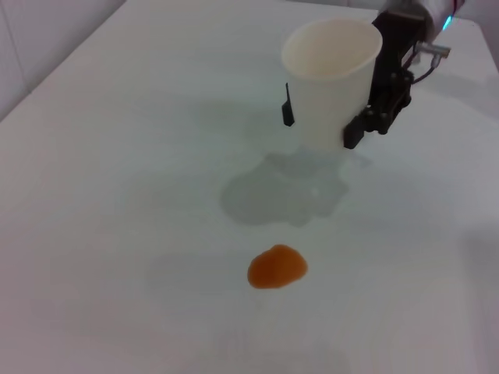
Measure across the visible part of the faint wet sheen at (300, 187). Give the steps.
Actual span ~ 12.3 cm
Opposite edges: (226, 185), (347, 189)
Span in pixels = sqrt((347 - 226)**2 + (189 - 185)**2) = 121 px
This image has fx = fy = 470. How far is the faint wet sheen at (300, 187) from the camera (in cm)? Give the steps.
Distance = focal length * actual span / span in pixels = 470 * 12.3 / 121 = 47.8 cm
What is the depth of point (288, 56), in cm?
34.9
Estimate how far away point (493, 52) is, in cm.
83.8
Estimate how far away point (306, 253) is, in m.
0.417
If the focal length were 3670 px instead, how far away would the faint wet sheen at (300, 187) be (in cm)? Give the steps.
Distance = focal length * actual span / span in pixels = 3670 * 12.3 / 121 = 373.1 cm
